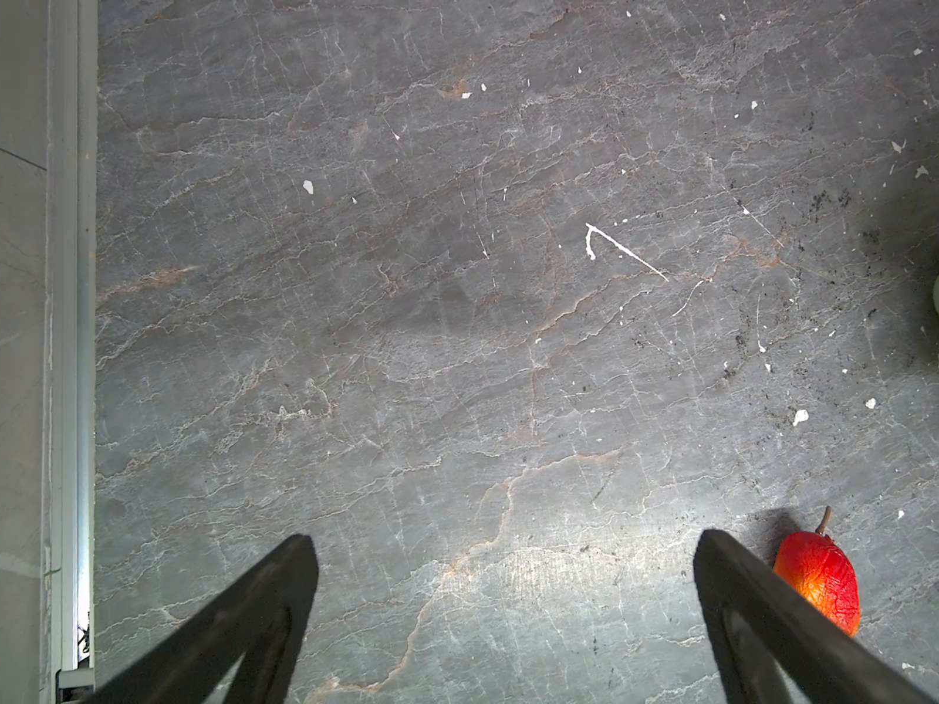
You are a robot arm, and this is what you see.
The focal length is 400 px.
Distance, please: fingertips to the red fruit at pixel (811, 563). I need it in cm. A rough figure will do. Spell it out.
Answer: twenty-five centimetres
